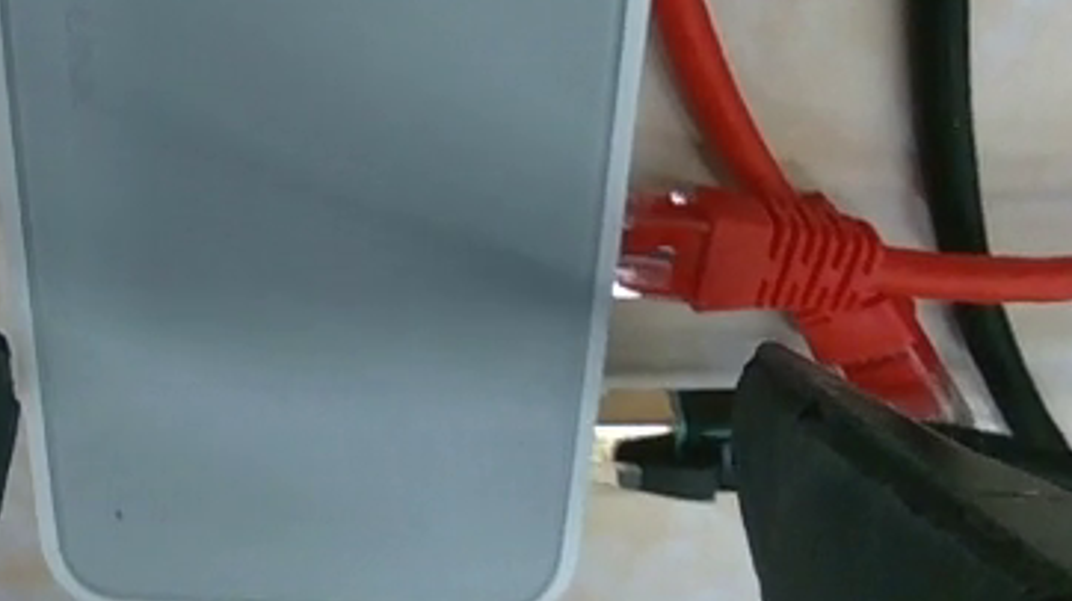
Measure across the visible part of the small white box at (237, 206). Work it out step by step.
Real size ≈ 6.8 cm
Edge pixels: (1, 204), (620, 210)
Size in pixels = √((620 − 1)² + (210 − 204)²) = 619 px
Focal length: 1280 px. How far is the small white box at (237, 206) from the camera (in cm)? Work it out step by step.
Depth = focal length × real size ÷ size in pixels = 1280 × 6.8 ÷ 619 = 14.1 cm
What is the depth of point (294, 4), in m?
0.130
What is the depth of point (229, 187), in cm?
14.0
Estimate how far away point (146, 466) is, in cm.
15.8
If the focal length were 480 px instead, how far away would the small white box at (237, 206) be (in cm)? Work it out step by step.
Depth = focal length × real size ÷ size in pixels = 480 × 6.8 ÷ 619 = 5.3 cm
